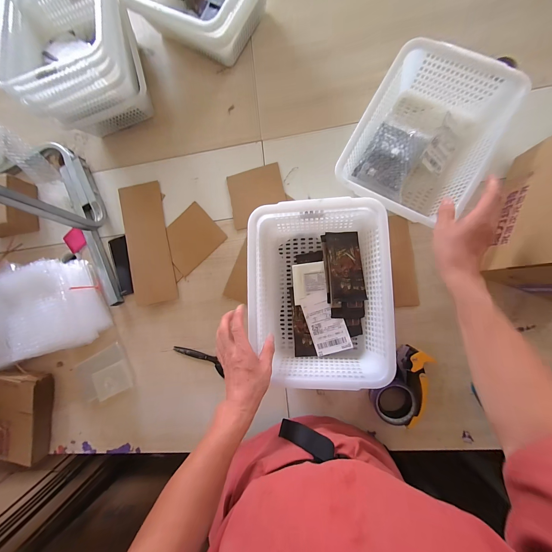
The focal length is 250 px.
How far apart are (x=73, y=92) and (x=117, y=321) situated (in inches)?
22.16

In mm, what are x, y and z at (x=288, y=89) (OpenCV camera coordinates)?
(33, -505, 688)

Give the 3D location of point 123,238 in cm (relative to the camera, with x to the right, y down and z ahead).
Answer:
(-43.7, -10.6, 71.1)

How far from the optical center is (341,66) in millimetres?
675

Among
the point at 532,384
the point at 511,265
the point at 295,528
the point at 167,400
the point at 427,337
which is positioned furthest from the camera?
the point at 167,400

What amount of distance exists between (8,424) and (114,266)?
505mm

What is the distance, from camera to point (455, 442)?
0.576 meters

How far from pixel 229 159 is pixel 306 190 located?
0.231 meters

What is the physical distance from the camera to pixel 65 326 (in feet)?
1.965

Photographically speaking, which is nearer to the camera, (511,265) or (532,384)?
(532,384)

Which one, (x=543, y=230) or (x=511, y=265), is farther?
(x=511, y=265)

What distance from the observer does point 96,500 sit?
1.098 meters

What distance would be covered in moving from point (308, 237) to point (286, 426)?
1.306 ft

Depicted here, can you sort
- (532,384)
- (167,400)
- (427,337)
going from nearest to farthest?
1. (532,384)
2. (427,337)
3. (167,400)

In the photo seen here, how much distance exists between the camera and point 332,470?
12.00 inches

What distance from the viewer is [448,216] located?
41.5 cm

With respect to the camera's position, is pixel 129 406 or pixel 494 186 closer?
pixel 494 186

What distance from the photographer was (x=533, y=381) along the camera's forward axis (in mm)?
297

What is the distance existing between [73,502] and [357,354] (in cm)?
143.4

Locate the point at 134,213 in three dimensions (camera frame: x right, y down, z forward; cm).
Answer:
(-39.3, -17.1, 69.1)

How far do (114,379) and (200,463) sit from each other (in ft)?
1.529

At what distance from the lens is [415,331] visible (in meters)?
0.618

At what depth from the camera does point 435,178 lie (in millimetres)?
610
